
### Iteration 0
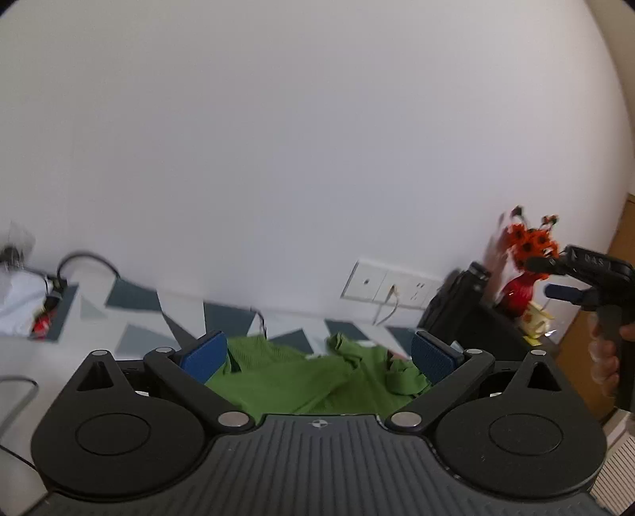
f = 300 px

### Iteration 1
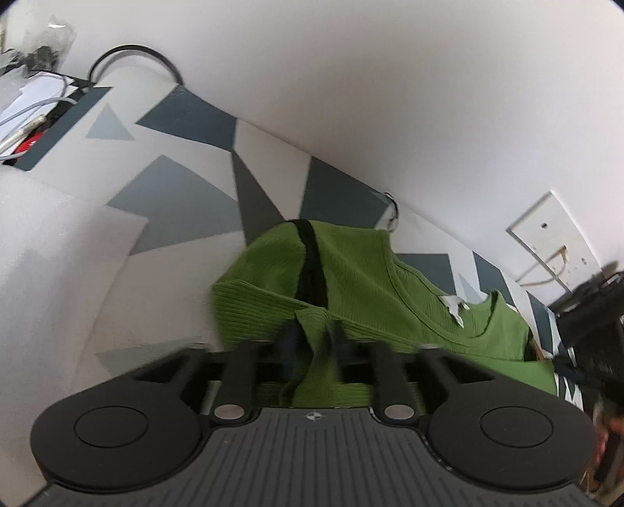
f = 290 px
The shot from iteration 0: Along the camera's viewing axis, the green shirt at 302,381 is 18in out.
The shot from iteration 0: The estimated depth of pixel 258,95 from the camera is 17in.
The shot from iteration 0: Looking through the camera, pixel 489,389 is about 3in away.
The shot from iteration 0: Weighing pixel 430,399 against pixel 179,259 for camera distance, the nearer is pixel 430,399.
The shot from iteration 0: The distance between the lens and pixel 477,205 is 27in.
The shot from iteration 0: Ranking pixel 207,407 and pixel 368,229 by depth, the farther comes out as pixel 368,229.
